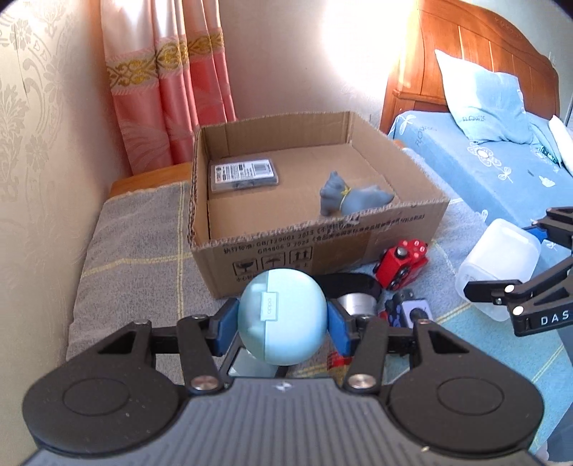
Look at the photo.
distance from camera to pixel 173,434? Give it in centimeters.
Maybe 4 centimeters.
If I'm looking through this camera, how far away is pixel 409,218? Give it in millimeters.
232 millimeters.
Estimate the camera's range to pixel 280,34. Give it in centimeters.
That's 80 centimeters.
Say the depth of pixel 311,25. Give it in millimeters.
Approximately 788 millimeters.
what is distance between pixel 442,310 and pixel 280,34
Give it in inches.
Close to 41 inches.
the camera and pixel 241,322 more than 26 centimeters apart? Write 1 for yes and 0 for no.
0
